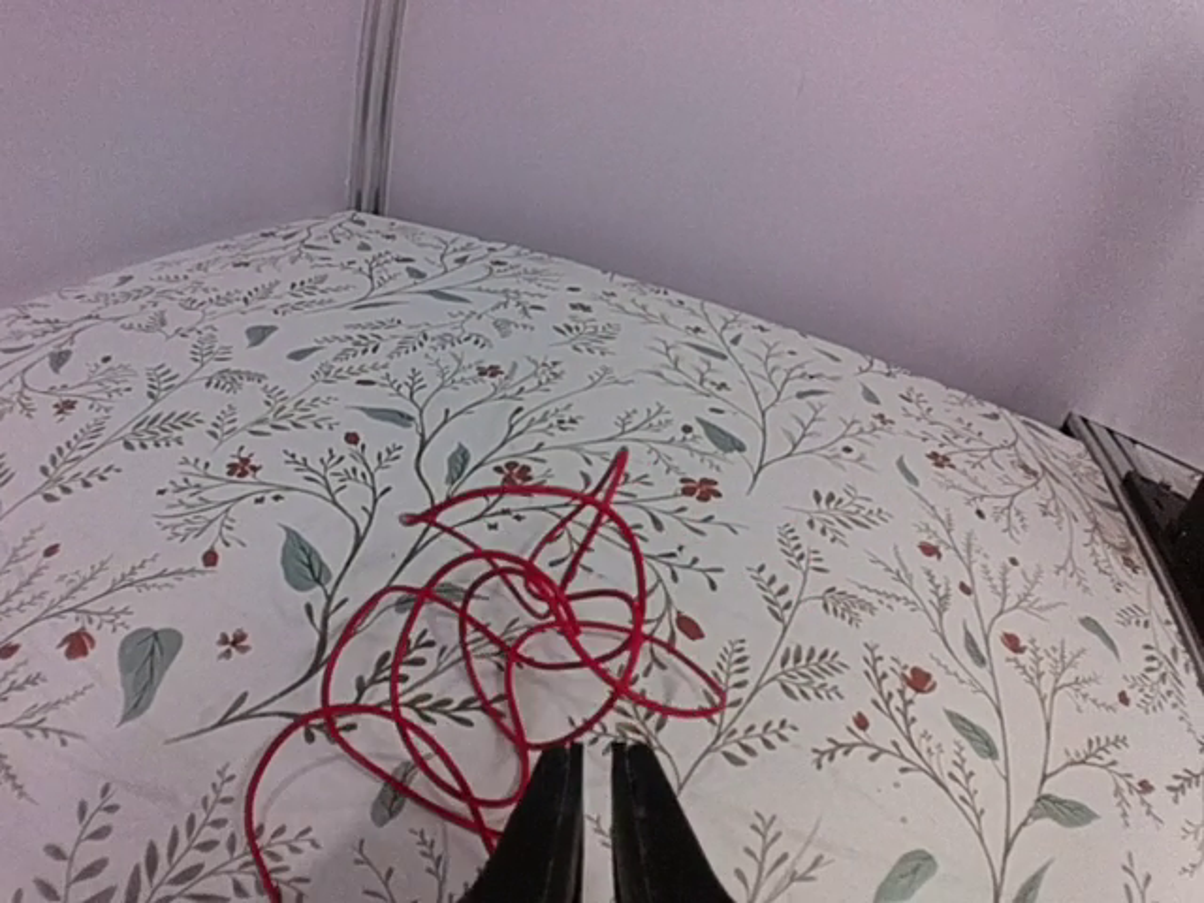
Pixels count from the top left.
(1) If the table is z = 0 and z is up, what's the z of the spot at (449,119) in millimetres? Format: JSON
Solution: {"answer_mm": 99}
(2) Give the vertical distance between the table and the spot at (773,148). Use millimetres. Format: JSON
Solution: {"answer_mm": 129}
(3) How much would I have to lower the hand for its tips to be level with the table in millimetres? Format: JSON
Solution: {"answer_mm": 48}
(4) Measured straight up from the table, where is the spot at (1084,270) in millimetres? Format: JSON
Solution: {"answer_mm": 120}
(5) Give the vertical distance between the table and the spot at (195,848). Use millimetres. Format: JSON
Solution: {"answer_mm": 0}
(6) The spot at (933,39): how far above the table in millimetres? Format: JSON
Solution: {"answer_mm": 255}
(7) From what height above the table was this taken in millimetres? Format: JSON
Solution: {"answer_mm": 139}
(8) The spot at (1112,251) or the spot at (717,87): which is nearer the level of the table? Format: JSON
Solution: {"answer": "spot at (1112,251)"}
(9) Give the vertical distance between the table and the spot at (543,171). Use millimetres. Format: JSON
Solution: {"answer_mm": 63}
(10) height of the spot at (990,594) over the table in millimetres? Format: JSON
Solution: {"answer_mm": 0}
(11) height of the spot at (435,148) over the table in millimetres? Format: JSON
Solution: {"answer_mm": 68}
